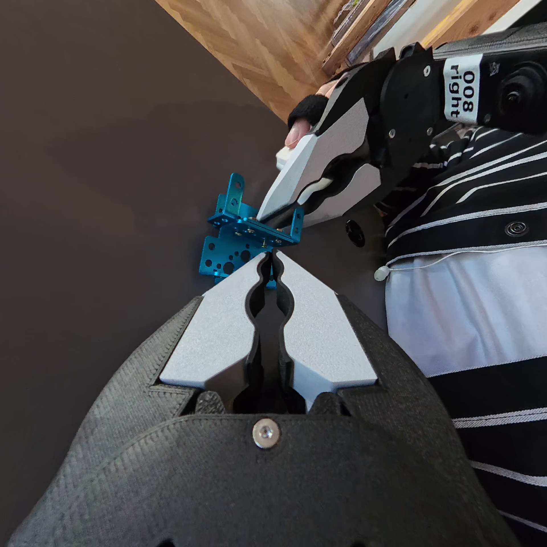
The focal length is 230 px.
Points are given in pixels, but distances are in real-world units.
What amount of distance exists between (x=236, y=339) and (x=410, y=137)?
0.198 meters

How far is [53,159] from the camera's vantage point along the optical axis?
113 millimetres

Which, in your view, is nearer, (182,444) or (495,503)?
(182,444)

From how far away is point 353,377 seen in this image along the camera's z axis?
0.214 feet

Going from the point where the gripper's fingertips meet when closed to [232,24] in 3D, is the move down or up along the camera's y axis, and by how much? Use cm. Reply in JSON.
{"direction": "up", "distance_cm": 246.0}

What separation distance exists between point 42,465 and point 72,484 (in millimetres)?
61

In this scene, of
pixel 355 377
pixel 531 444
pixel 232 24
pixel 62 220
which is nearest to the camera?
pixel 355 377

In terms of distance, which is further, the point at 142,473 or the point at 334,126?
the point at 334,126

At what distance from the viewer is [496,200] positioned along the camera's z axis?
0.210 metres

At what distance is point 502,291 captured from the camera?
0.187 metres

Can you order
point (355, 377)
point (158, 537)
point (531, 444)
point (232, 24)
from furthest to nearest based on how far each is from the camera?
point (232, 24) → point (531, 444) → point (355, 377) → point (158, 537)

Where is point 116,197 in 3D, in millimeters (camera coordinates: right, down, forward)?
(-86, -42, 125)

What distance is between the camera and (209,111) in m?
0.189

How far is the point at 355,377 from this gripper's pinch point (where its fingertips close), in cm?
10.1

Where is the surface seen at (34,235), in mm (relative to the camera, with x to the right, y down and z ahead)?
(-105, -17, 100)

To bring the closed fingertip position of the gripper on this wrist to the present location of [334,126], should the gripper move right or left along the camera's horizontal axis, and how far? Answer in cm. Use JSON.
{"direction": "right", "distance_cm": 4.0}

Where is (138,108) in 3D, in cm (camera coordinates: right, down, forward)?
(-8.8, -10.8, 15.0)

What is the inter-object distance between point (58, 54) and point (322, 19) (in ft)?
20.049

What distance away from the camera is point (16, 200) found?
10.0 cm

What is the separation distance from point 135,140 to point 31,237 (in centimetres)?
8.2

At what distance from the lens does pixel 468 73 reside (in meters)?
0.141

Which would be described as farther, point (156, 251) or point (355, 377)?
point (156, 251)

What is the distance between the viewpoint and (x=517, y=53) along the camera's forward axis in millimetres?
113

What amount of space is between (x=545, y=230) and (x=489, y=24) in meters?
2.093

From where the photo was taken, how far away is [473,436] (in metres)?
0.163

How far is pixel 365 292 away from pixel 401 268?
51 millimetres

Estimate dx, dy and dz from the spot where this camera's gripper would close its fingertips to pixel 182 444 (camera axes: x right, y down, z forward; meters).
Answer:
(-0.019, 0.051, -0.104)
